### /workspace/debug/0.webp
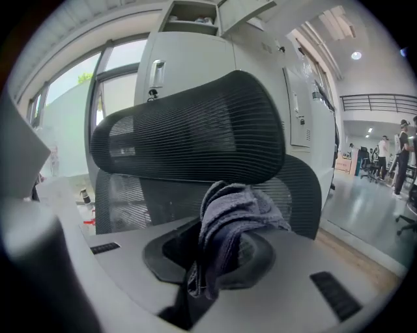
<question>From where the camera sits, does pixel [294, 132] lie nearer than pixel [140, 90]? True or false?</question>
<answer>false</answer>
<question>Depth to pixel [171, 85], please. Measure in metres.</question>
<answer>0.228 m</answer>
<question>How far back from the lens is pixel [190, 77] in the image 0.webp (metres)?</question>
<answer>0.236 m</answer>
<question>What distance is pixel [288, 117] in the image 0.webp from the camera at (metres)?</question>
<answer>0.374 m</answer>
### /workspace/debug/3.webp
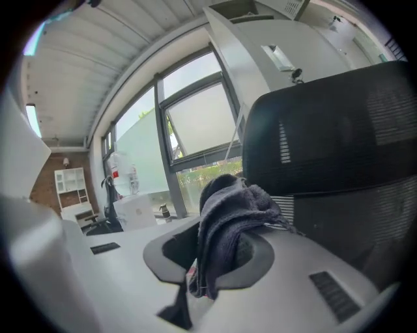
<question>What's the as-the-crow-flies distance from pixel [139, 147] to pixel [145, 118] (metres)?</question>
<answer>0.477 m</answer>
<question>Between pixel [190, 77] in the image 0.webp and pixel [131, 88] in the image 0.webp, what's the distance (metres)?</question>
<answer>0.184 m</answer>
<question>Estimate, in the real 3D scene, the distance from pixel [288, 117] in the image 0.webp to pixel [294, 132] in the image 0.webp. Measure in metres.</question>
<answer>0.078 m</answer>
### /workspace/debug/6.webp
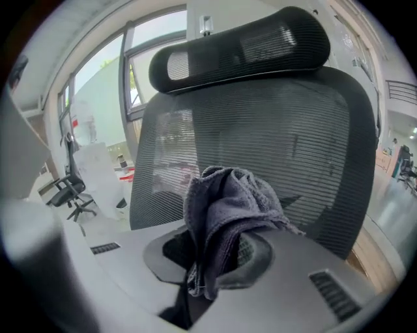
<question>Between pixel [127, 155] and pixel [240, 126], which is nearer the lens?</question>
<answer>pixel [240, 126]</answer>
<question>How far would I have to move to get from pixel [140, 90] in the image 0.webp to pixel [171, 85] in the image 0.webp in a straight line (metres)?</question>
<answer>0.093 m</answer>
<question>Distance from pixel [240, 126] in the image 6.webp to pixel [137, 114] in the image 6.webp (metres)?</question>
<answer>1.283 m</answer>
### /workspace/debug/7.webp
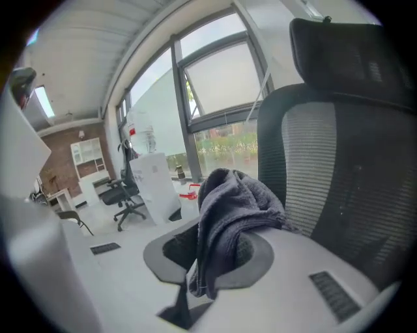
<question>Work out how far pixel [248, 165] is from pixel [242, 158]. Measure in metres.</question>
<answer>0.094 m</answer>
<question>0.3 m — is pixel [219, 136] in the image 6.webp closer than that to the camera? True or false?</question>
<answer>true</answer>
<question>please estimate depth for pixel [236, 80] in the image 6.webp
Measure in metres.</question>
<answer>0.148 m</answer>
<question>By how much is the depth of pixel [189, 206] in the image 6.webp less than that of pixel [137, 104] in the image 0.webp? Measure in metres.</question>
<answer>0.131 m</answer>
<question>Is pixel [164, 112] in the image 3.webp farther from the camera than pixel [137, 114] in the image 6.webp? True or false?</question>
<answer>true</answer>
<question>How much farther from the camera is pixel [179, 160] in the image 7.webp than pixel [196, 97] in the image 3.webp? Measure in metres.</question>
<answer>0.359 m</answer>
